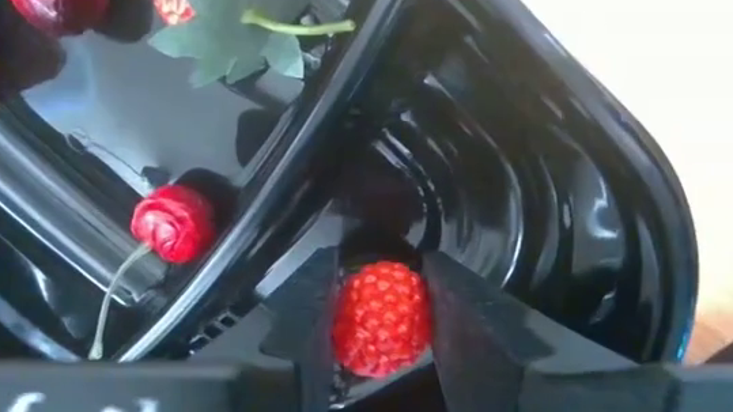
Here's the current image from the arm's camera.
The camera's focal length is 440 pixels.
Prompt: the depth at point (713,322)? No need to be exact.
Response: 13 cm.

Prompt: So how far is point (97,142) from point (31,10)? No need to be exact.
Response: 4 cm.

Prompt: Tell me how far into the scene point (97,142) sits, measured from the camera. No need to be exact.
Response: 13 cm.

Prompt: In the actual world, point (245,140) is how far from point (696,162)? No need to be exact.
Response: 12 cm.

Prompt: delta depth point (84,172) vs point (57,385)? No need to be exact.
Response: 10 cm.

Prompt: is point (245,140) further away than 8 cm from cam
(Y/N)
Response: Y.

